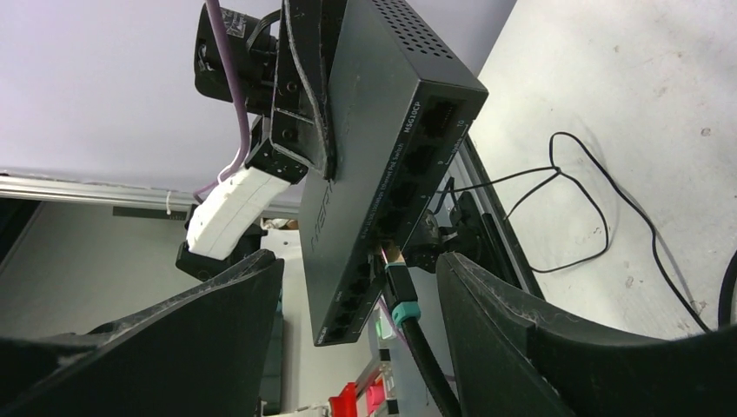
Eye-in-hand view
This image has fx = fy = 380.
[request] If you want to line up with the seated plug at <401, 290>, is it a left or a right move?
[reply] Compared with the jaws, the seated plug at <401, 290> is off to the right.
